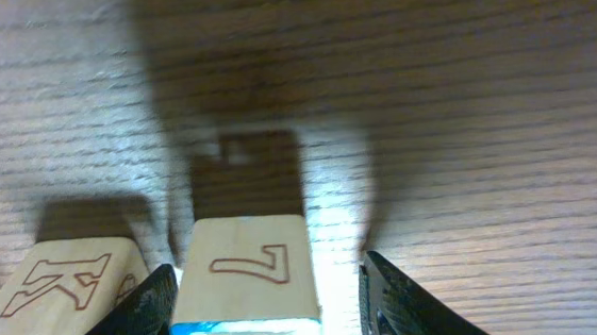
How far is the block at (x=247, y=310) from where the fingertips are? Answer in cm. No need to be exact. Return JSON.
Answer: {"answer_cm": 3}
